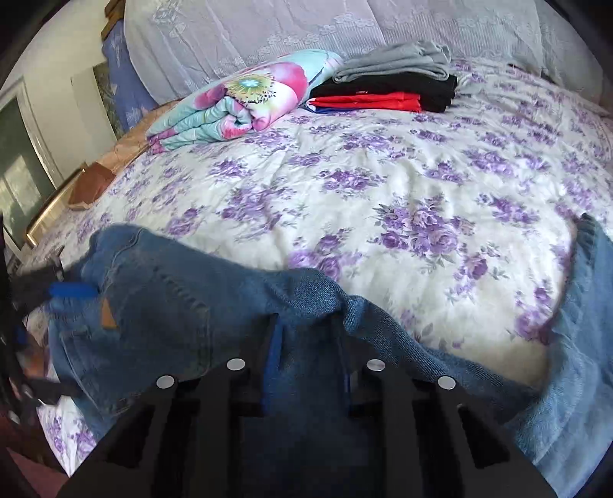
Query: Tell me the distance from the camera to point <156, 197>. (Unit: centimeters) Tell me briefly.
Result: Point <156, 197> lies at roughly 28.5 centimeters from the camera.
Query: How far away from the viewer does point <288, 107> sit in centimeters? Use a full sentence.
Result: In this image, the depth of point <288, 107> is roughly 37.4 centimeters.
Query: Now find how far point <381, 170> is from point <112, 183>. (Unit: centimeters) Tell me briefly.
Result: Point <112, 183> and point <381, 170> are 64.0 centimeters apart.
Query: Does point <330, 109> lie farther from the camera than point <231, 338>?
Result: yes
Query: How far back from point <301, 262> is point <112, 183> along the optical axis in centimeters? Use a full sentence.
Result: With point <301, 262> set to zero depth, point <112, 183> sits at 27.5 centimeters.
